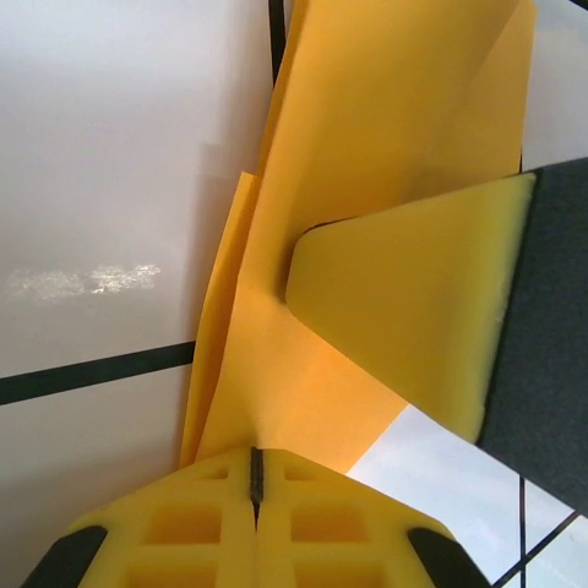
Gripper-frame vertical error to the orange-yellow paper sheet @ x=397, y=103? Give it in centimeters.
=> 6.3 cm up.
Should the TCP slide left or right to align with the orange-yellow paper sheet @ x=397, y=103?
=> Right.
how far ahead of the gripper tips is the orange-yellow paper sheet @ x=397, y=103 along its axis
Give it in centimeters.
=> 4.4 cm.
